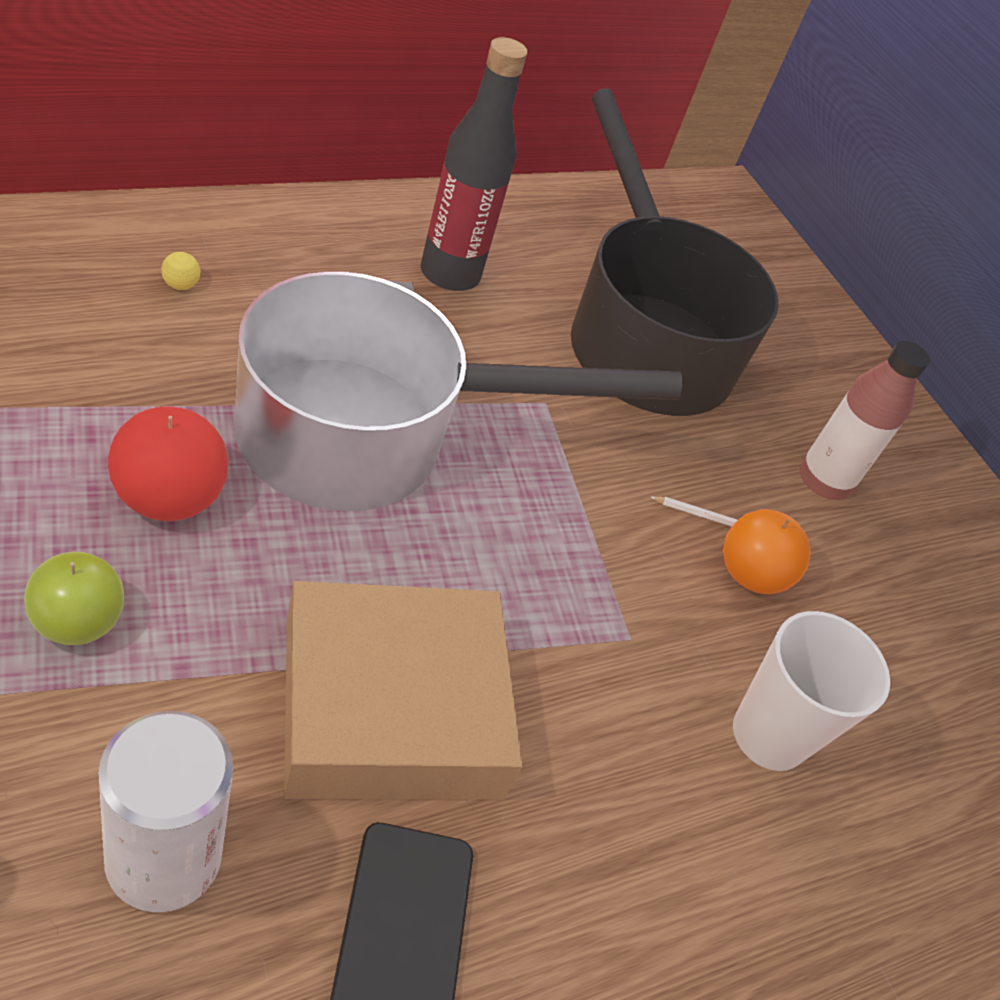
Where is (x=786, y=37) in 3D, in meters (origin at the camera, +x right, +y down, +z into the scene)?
(0.863, -1.393, 3.386)

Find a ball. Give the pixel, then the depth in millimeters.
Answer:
(180, 270), 951 millimeters

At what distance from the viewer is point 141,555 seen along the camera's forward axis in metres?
0.793

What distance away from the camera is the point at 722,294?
1.088m

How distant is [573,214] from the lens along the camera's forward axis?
119.1cm

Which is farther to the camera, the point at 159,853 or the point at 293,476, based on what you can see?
the point at 293,476

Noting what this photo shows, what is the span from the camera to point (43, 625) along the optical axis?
0.704m

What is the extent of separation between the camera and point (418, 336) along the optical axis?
3.009 feet

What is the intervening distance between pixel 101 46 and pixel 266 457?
0.525 meters

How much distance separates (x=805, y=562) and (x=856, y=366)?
0.342 m

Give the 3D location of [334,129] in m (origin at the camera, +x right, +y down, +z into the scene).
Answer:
(-0.187, -0.418, 1.268)

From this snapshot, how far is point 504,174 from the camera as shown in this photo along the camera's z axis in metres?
0.976

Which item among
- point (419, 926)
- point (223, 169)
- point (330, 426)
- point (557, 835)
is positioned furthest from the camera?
point (223, 169)

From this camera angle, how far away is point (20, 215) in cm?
98.7

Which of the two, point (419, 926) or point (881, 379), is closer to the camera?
point (419, 926)

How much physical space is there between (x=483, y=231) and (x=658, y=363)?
20.1cm

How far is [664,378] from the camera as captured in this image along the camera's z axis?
0.861 metres

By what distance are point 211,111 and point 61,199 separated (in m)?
0.244
